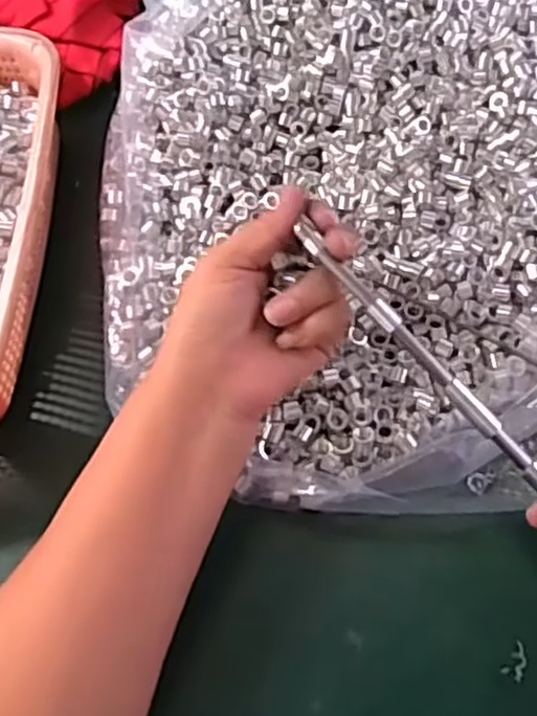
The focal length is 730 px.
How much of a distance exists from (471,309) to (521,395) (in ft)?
0.191

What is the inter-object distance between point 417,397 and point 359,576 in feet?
0.318

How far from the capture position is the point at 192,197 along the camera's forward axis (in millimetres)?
489

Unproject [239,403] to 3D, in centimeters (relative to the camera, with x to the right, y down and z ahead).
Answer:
(-1.3, 2.0, 38.3)

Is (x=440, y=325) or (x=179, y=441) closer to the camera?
(x=179, y=441)

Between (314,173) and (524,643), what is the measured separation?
305 millimetres

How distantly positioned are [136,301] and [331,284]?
14.5 centimetres

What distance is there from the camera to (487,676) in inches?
15.83

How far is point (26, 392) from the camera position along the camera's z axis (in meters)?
0.482

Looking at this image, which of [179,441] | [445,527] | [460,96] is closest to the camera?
[179,441]

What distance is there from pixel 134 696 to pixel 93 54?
0.422 meters

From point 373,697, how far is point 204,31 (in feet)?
1.386

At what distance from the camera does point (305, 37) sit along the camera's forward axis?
19.41 inches

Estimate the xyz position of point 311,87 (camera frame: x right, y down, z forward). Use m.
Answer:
(0.028, -0.189, 0.494)

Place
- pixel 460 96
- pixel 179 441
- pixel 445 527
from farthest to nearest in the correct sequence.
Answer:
pixel 460 96, pixel 445 527, pixel 179 441

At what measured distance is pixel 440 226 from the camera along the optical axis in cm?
46.1

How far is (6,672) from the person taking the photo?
364 millimetres

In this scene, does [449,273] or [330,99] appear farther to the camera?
[330,99]

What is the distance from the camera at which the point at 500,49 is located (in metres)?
0.446

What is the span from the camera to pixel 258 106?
0.500 meters

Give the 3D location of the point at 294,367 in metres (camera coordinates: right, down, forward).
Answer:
(0.015, 0.004, 0.396)

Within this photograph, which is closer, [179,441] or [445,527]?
[179,441]

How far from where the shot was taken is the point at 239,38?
0.509 meters
